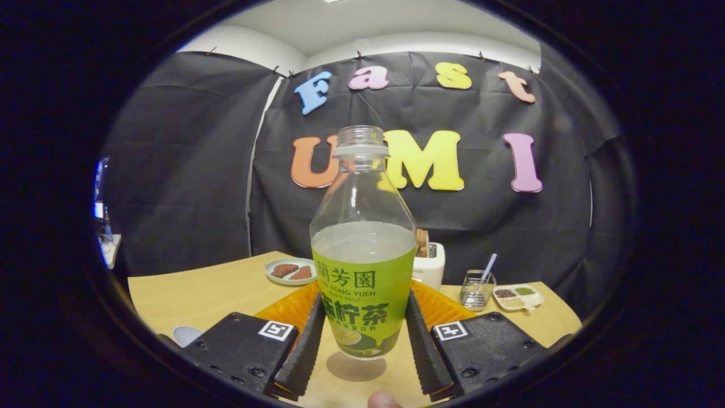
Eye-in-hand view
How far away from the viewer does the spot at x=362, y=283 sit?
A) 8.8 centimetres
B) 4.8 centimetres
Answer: A) 8.8 centimetres
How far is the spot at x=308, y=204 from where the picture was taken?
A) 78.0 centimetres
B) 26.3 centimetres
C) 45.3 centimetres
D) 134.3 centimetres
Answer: A) 78.0 centimetres
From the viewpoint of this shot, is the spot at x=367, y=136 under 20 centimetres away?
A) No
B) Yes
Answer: B) Yes
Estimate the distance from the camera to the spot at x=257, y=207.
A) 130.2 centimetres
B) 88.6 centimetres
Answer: B) 88.6 centimetres
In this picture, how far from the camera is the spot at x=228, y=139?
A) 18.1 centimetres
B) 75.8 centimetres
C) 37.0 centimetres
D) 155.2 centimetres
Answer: B) 75.8 centimetres
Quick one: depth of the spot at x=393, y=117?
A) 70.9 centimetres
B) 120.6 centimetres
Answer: A) 70.9 centimetres
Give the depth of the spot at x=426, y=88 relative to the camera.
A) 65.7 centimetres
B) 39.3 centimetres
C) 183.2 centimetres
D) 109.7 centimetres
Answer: A) 65.7 centimetres
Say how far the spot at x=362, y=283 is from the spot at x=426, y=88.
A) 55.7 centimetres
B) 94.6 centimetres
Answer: B) 94.6 centimetres
